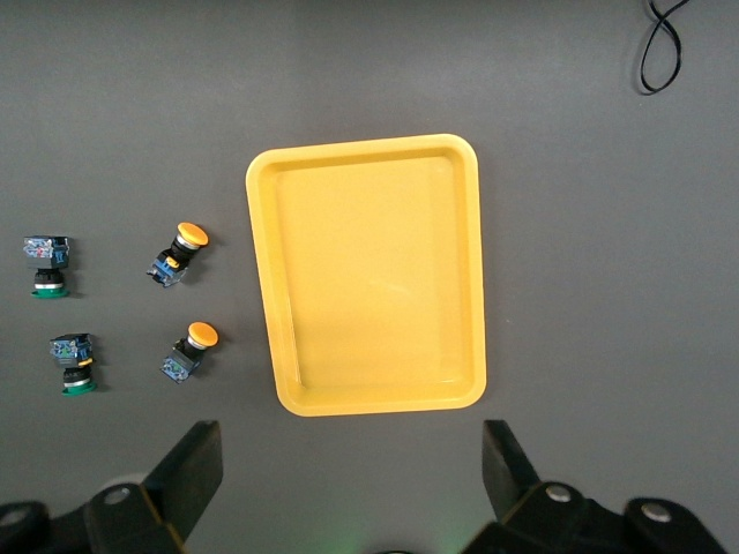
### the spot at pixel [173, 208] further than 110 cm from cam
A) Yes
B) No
B)

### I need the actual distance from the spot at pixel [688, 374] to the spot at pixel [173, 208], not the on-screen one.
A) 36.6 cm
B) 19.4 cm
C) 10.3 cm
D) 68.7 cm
D)

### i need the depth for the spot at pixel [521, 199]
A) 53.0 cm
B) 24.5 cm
A)

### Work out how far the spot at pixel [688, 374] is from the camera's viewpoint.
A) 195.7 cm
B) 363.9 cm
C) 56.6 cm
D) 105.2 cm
C)

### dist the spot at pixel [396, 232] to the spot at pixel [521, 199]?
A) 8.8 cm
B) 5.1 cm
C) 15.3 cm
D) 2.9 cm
C)

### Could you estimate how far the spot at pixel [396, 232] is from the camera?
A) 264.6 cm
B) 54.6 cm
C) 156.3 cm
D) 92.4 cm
B)

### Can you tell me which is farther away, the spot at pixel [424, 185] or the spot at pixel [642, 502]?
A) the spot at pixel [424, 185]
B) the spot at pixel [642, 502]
A)

